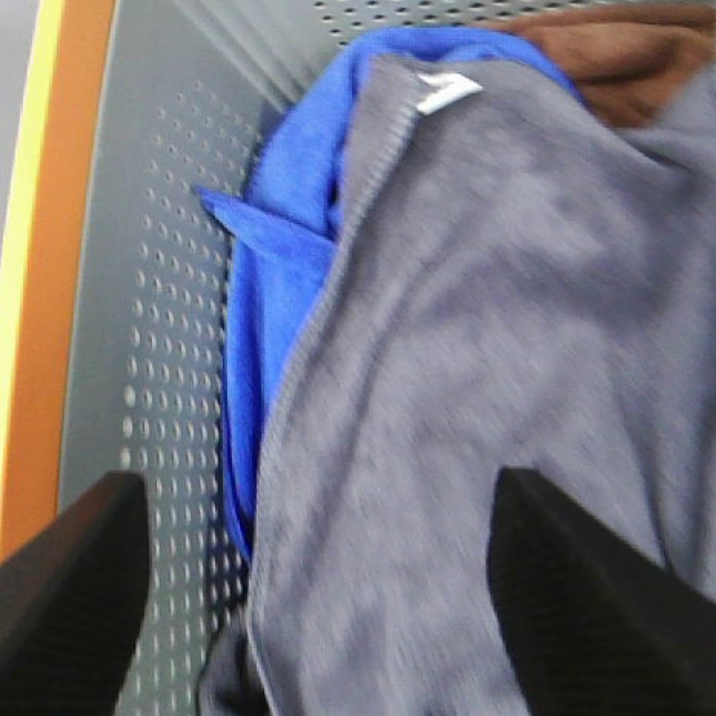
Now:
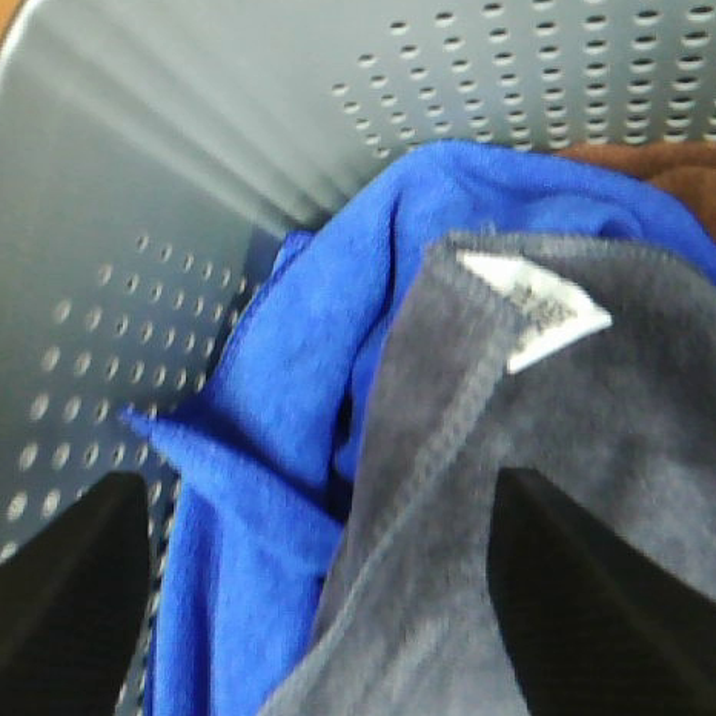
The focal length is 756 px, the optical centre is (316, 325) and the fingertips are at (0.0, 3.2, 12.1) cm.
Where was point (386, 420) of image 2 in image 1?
[355, 162]
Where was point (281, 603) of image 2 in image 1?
[303, 301]
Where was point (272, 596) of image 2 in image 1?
[297, 299]
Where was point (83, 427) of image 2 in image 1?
[175, 191]
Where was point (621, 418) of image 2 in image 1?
[493, 153]
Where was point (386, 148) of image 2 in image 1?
[345, 40]
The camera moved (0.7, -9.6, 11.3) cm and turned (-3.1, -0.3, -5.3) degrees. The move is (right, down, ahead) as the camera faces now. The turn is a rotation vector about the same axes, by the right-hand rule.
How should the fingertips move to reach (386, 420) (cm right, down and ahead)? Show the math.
In image 1: (355, 162)
Lens distortion: small
Corrected for the turn = (355, 162) rotated by (3.1, 0.3, 5.3) degrees = (377, 123)
Parallax in y = 123 - 420 = -297 px
Pixels from centre = 123 - 325 = -202 px
Depth = (focal length * move down - pixels from centre * move ahead) / parallax = (756 * (-9.6) - (-202) * 11.3) / (-297) = (-7257.6 - (-2282.6)) / (-297) = -4975 / (-297) = 16.8 cm
Right of the camera = (x - centre x) * depth / focal length = (386 - 316) * 16.8 / 756 = 1.6 cm
Down from the camera = (y - centre y) * depth / focal length = (420 - 325) * 16.8 / 756 = 2.1 cm
From the fingertips = (right, down, depth) - fingertips = (1.6, 2.1, 16.8) - (0.0, 3.2, 12.1) = (1.6, -1.1, 4.7) cm
Between the fingers? no
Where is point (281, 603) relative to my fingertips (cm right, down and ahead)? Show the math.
In image 1: (303, 301)
Lens distortion: small
Corrected for the turn = (303, 301) rotated by (3.1, 0.3, 5.3) degrees = (311, 259)
Parallax in y = 259 - 603 = -344 px
Pixels from centre = 259 - 325 = -66 px
Depth = (focal length * move down - pixels from centre * move ahead) / parallax = (756 * (-9.6) - (-66) * 11.3) / (-344) = (-7257.6 - (-745.8)) / (-344) = -6511.8 / (-344) = 18.9 cm
Right of the camera = (x - centre x) * depth / focal length = (281 - 316) * 18.9 / 756 = -0.9 cm
Down from the camera = (y - centre y) * depth / focal length = (603 - 325) * 18.9 / 756 = 7.0 cm
From the fingertips = (right, down, depth) - fingertips = (-0.9, 7.0, 18.9) - (0.0, 3.2, 12.1) = (-0.9, 3.8, 6.8) cm
Between the fingers? no
